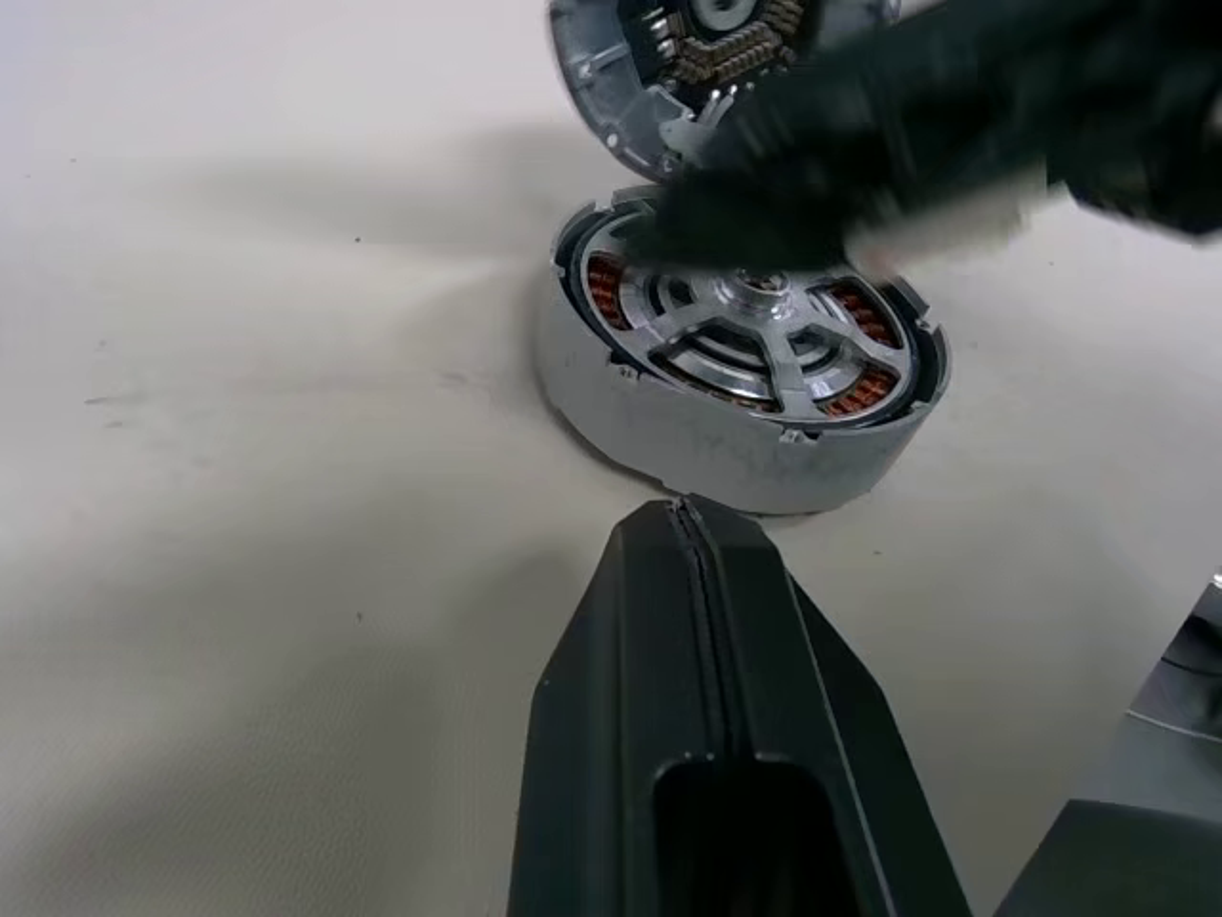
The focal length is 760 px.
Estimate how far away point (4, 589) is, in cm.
10.5
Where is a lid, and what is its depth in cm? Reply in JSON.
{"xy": [655, 71], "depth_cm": 13.8}
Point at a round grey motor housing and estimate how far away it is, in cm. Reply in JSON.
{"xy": [766, 396], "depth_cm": 14.3}
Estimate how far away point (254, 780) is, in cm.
9.5
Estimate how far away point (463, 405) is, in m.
0.149
